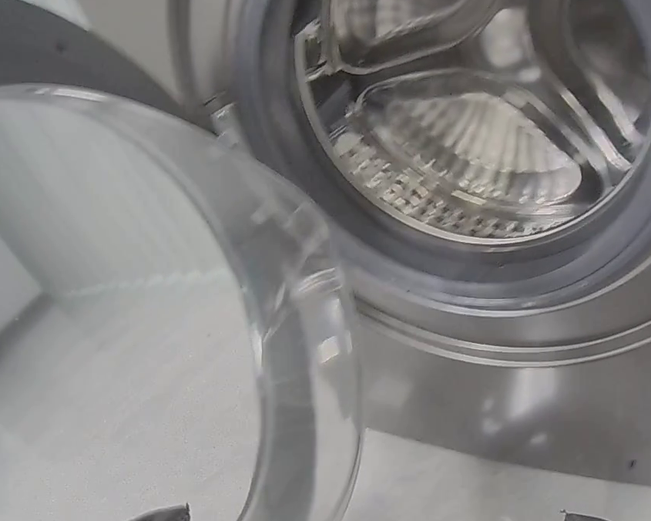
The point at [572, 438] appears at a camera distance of 36 cm.
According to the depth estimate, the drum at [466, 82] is 50 cm from the camera.
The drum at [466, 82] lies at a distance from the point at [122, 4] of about 41 cm.
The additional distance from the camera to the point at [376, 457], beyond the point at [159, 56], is 25 cm.
